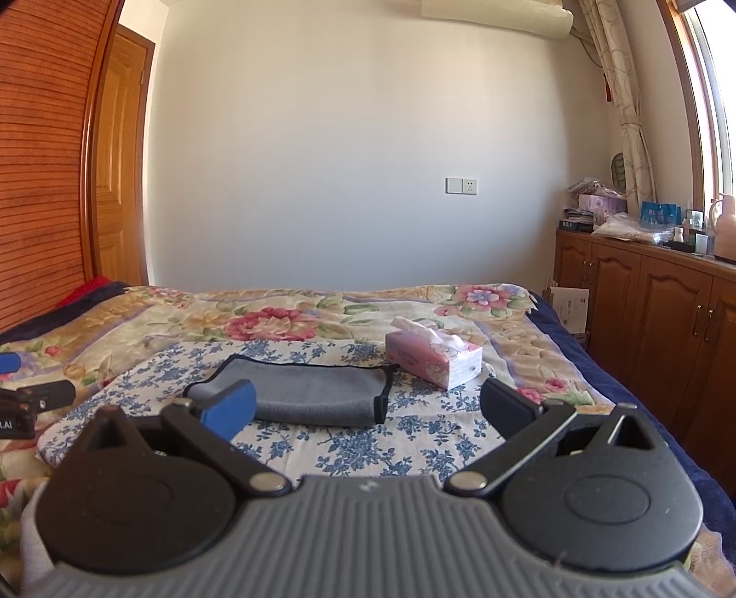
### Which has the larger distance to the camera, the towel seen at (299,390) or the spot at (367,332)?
the spot at (367,332)

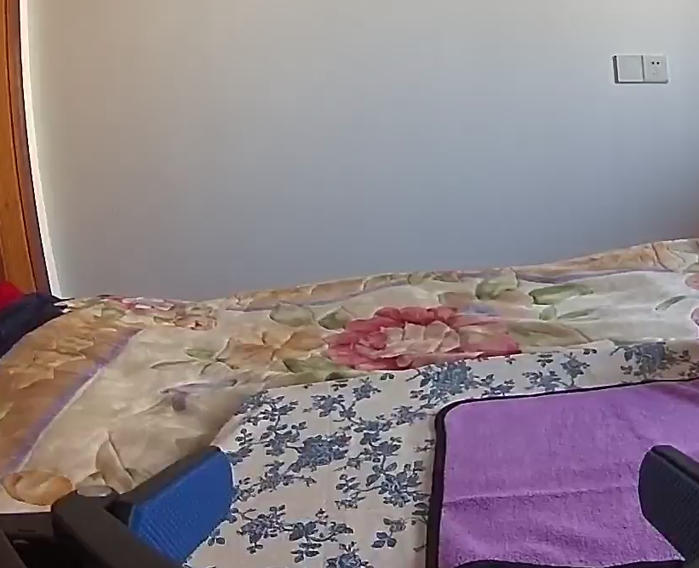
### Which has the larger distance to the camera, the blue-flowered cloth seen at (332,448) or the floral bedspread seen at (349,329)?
the floral bedspread

